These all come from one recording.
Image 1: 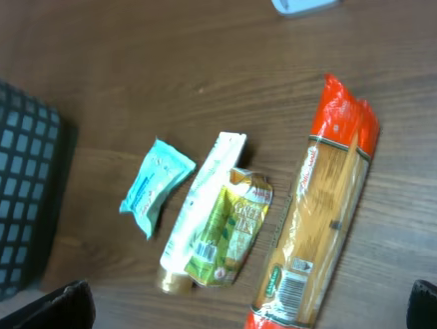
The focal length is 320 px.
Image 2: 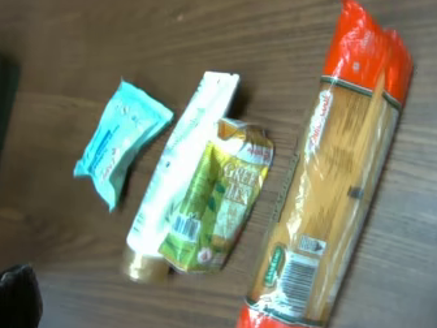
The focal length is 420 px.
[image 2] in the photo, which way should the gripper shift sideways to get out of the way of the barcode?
left
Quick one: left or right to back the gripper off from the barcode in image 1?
left
